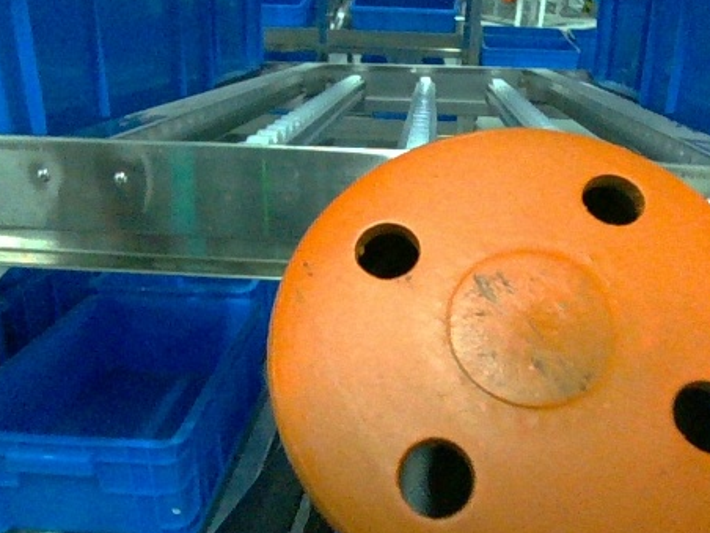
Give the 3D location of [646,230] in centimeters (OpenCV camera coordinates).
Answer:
(3.4, -0.4, 7.2)

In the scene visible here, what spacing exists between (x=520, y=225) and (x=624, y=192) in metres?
0.014

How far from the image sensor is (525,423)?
7.0cm

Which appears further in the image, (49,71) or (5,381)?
(5,381)

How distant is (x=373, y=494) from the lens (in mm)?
69

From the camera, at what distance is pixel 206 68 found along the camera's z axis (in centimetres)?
85.0

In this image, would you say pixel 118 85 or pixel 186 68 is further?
pixel 186 68

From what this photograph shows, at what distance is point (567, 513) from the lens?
6.7 cm

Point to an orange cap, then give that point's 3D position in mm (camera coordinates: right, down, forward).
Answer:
(531, 398), at (20, 15, 70)

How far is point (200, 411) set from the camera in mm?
808

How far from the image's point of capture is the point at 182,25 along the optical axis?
76.5 cm

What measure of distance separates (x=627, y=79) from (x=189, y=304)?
2.699ft

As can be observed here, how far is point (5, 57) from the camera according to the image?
45.6cm

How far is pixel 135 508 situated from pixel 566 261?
83.0 cm

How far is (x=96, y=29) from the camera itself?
54.9cm

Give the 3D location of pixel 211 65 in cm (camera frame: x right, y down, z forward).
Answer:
(-19.0, -26.8, 86.0)
